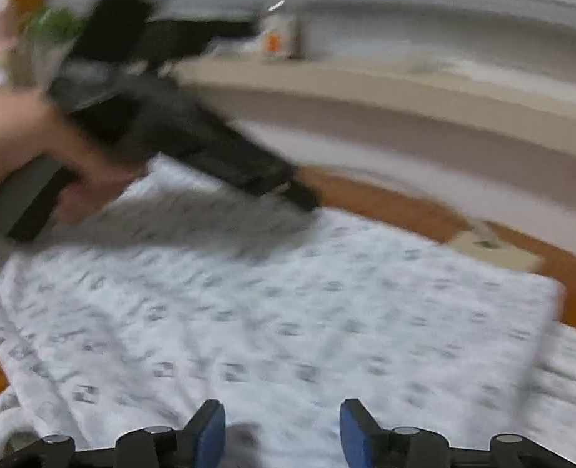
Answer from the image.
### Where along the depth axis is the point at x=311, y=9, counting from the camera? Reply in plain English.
The depth of the point at x=311, y=9 is 52.2 cm.

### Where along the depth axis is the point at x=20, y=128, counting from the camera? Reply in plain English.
The depth of the point at x=20, y=128 is 24.3 cm.

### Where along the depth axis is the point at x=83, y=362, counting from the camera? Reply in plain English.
The depth of the point at x=83, y=362 is 17.6 cm.

